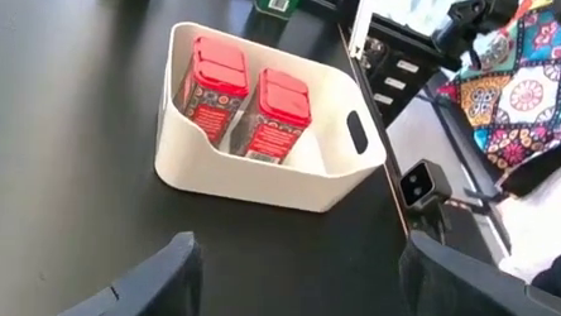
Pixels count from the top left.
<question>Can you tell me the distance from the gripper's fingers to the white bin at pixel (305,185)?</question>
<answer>approximately 26.2 cm</answer>
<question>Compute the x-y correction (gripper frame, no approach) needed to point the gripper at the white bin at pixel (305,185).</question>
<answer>2.7 cm to the right, 7.2 cm down</answer>
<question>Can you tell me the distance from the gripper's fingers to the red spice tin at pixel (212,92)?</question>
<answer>approximately 25.3 cm</answer>
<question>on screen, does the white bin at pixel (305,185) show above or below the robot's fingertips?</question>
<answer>above</answer>
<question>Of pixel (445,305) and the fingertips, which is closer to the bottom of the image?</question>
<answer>pixel (445,305)</answer>
